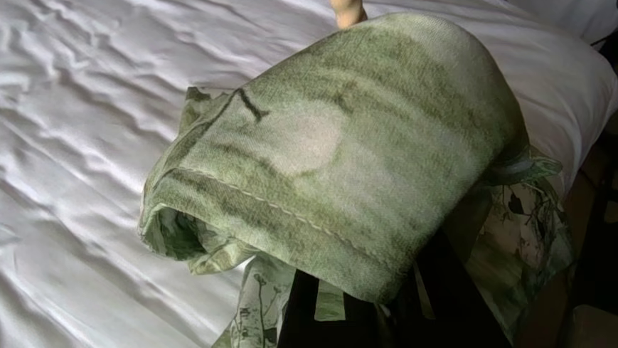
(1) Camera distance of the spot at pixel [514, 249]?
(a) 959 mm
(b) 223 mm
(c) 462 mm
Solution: c
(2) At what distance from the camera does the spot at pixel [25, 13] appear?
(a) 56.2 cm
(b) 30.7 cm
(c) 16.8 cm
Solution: a
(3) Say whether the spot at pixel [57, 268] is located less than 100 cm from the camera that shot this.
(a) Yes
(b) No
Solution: a
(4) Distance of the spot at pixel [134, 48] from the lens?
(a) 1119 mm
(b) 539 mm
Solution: b
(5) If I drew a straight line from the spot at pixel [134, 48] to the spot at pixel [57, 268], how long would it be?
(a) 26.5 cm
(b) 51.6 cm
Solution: a
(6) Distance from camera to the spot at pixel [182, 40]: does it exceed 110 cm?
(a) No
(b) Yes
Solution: a
